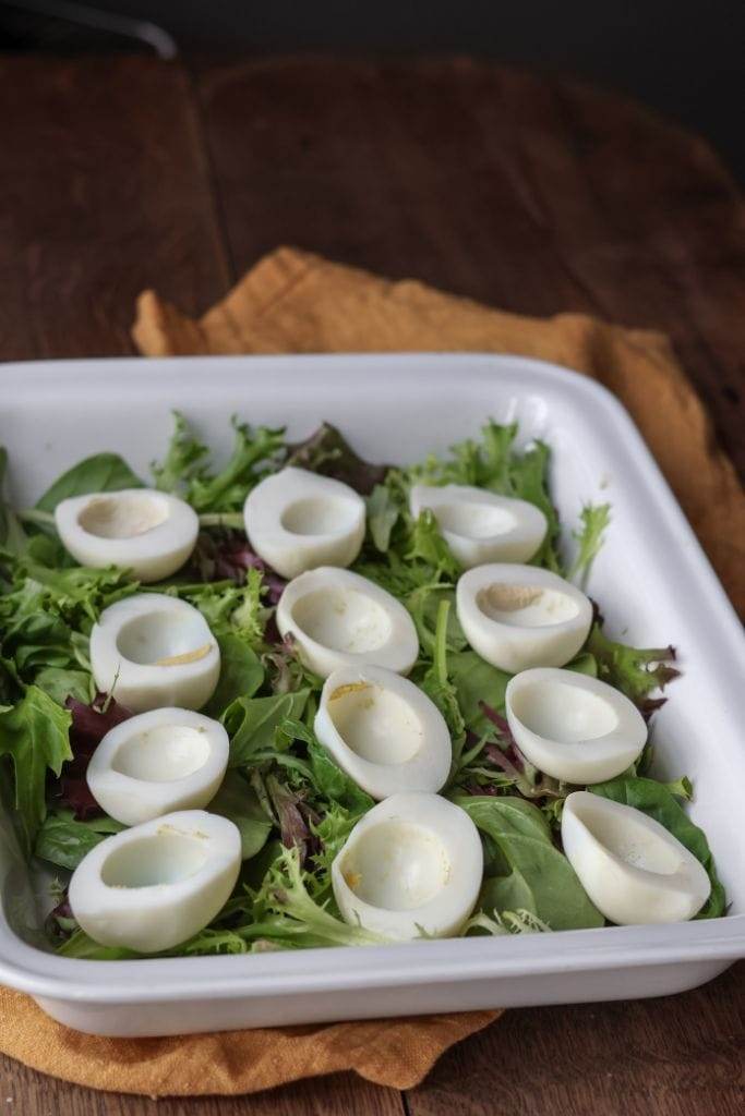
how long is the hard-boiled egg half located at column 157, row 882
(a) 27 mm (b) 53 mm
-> b
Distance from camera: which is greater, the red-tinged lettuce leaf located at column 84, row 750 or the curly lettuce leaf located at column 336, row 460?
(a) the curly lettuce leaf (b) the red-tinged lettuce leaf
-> a
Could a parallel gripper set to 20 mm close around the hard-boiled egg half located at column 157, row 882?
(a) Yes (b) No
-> b
